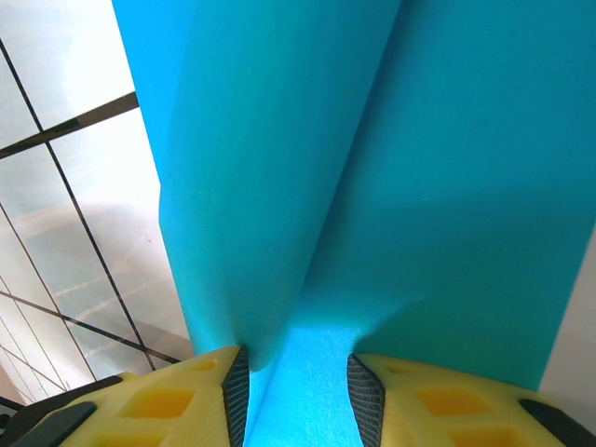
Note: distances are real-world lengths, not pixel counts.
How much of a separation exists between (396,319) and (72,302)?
18.6 cm

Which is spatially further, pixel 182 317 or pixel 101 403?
pixel 182 317

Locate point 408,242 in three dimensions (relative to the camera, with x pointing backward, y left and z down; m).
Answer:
(-0.065, -0.019, 0.003)

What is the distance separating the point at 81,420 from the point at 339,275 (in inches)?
2.04

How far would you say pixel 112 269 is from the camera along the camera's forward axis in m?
0.144

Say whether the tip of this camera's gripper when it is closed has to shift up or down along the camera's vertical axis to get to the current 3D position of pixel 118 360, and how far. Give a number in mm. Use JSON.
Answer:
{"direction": "down", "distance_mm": 35}

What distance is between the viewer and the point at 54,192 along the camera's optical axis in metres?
0.144

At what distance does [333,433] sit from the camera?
0.102m

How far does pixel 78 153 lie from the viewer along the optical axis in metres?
0.119

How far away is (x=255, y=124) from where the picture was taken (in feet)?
0.216

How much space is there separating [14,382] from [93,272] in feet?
1.756

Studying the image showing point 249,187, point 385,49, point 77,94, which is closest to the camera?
point 385,49

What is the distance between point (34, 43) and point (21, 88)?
0.96 inches

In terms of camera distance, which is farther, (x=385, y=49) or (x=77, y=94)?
(x=77, y=94)

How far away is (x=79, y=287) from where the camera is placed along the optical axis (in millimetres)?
176

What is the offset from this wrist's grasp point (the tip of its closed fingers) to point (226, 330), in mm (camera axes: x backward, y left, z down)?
(-5, 21, -7)

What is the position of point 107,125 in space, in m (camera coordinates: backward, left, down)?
(-0.102, 0.053, -0.029)

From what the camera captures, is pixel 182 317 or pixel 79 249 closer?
pixel 182 317

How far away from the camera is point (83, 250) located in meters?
0.152

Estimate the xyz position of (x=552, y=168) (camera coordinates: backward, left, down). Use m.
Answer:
(-0.048, -0.033, -0.008)

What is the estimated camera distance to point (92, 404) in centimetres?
6.4

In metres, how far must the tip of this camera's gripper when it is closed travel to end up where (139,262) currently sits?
0.070

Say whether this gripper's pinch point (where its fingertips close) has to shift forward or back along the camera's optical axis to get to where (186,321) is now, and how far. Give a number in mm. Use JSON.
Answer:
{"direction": "forward", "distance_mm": 27}

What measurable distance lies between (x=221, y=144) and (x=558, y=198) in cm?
5.7

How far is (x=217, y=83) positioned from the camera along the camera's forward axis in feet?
0.219

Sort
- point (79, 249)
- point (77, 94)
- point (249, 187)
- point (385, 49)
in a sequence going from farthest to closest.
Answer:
point (79, 249), point (77, 94), point (249, 187), point (385, 49)
